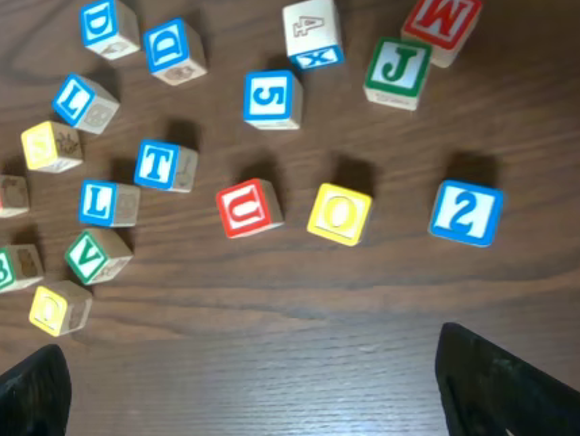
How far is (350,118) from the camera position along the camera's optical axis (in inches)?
11.22

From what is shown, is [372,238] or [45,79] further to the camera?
[45,79]

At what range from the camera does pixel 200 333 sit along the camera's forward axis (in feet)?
1.015

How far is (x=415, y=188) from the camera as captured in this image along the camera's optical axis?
276mm

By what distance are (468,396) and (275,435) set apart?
23.9 cm

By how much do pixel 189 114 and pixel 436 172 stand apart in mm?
171

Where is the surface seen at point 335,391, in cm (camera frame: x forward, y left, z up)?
(28.6, -2.8, -11.1)

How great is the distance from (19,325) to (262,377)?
21.9cm

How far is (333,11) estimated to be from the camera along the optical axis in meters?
0.258

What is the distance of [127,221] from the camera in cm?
31.2

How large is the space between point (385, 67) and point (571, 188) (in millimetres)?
121

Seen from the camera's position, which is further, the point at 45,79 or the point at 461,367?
the point at 45,79

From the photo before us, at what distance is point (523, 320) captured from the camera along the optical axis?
0.858 feet

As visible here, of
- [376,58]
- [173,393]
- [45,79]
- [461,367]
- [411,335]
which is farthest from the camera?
[45,79]

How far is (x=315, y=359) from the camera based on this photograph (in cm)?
28.9

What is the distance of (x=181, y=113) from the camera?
12.36 inches

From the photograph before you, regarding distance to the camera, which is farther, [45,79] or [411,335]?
[45,79]

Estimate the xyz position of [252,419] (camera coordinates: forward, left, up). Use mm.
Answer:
(300, 26, -137)

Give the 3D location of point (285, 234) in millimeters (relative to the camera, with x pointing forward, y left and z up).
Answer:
(295, 4, -11)

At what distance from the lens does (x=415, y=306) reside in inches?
10.83

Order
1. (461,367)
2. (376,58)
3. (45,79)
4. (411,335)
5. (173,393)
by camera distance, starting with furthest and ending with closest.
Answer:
(45,79) > (173,393) > (411,335) > (376,58) > (461,367)

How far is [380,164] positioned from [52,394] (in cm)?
23.3

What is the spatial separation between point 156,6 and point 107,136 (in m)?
0.105
